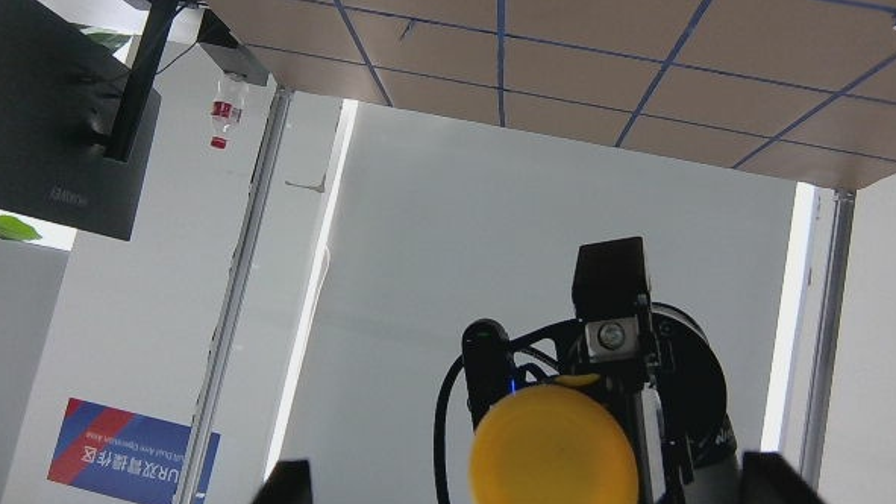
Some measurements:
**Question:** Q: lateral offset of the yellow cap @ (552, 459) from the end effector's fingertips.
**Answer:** Seen from the wrist camera, the yellow cap @ (552, 459) is offset from the fingertips by 0.01m right.

